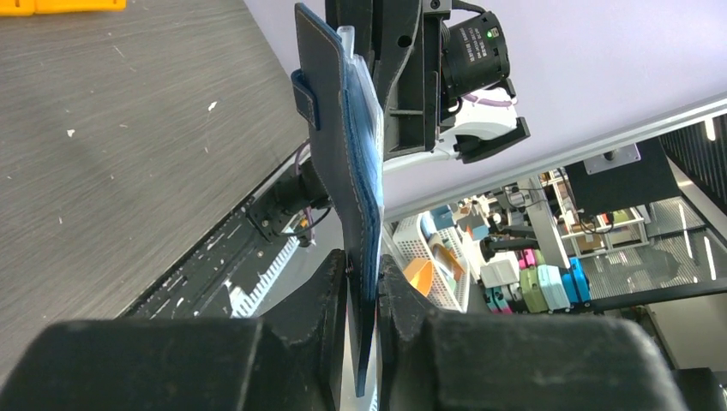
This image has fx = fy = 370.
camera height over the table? 17.5 in
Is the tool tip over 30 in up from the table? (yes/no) no
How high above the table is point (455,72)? 15.9 in
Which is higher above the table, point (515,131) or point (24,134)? point (515,131)
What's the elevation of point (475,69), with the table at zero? 16.4 in
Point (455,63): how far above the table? 16.0 in
